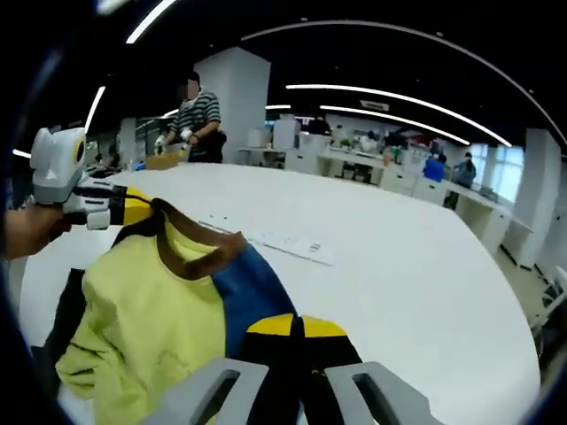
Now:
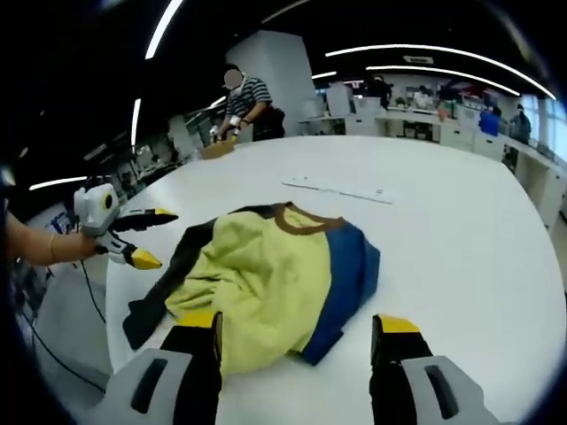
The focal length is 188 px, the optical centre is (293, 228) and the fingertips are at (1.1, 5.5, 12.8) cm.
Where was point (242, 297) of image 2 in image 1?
[126, 401]
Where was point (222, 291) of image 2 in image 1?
[103, 383]
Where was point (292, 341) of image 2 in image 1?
out of view
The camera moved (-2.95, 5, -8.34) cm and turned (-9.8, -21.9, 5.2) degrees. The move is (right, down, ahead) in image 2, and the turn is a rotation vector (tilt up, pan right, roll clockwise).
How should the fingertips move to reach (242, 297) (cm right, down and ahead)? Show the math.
Same point in image 1: (126, 401)
Lens distortion: too large to triangulate
Estimated depth ≈ 19.3 cm
Right of the camera ≈ -5.7 cm
Down from the camera ≈ 7.7 cm
From the fingertips = (right, down, depth) - fingertips = (-5.7, 7.7, 19.3) - (1.1, 5.5, 12.8) = (-6.8, 2.2, 6.5) cm
Is that point where the fingertips would close? no
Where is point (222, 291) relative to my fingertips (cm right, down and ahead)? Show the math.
Same point in image 1: (103, 383)
Lens distortion: too large to triangulate
Estimated depth ≈ 20.3 cm
Right of the camera ≈ -8.4 cm
Down from the camera ≈ 7.5 cm
From the fingertips = (right, down, depth) - fingertips = (-8.4, 7.5, 20.3) - (1.1, 5.5, 12.8) = (-9.5, 2.0, 7.5) cm
Is that point where the fingertips would close? no
